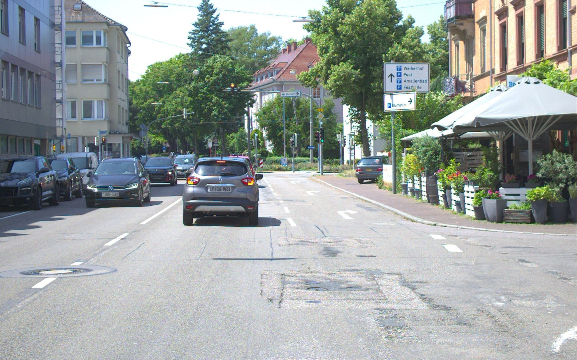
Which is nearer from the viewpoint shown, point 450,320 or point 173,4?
point 450,320

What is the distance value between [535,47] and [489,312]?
87.1 feet

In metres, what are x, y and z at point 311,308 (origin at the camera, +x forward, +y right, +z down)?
(10.77, 0.26, 1.37)

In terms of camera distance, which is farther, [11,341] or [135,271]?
[135,271]

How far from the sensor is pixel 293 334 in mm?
9129

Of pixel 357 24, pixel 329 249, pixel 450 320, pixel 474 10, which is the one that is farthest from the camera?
pixel 357 24

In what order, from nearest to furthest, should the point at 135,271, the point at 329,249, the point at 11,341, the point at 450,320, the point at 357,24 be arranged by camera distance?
the point at 11,341 < the point at 450,320 < the point at 135,271 < the point at 329,249 < the point at 357,24

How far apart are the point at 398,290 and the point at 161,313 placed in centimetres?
347

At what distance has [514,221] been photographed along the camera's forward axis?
83.9 feet

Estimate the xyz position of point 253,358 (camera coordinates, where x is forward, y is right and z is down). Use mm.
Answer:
(7922, -254, 1395)

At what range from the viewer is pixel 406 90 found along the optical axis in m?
41.2

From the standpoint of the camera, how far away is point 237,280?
13058 mm

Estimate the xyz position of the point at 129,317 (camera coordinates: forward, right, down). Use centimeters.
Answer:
(988, -151, 135)

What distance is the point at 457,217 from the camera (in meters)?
27.0

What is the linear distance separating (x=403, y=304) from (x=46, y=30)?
42.8m

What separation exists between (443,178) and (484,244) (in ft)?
46.2

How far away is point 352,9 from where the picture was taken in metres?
66.9

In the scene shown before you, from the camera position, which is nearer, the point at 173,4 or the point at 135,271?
the point at 135,271

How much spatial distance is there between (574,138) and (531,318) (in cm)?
2272

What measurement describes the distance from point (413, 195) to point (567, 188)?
13.4 metres

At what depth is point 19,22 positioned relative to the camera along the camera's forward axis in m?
44.1

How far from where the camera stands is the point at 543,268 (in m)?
14.9

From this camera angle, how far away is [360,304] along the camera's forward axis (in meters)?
11.1
